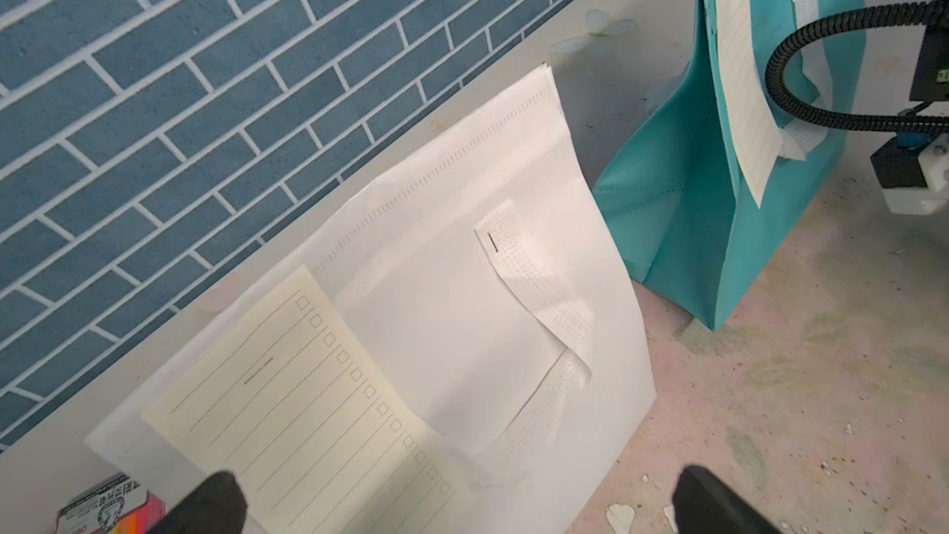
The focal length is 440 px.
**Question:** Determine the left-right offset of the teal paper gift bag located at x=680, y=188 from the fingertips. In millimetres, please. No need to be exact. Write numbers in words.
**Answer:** one hundred sixty-four millimetres right

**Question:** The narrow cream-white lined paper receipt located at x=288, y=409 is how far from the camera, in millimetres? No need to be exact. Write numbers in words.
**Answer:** one hundred sixty-seven millimetres

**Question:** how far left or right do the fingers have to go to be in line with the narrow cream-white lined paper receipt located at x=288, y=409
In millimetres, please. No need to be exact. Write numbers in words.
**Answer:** sixty-three millimetres left

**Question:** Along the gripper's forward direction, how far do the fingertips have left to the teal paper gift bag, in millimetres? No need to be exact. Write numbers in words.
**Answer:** two hundred thirty-seven millimetres

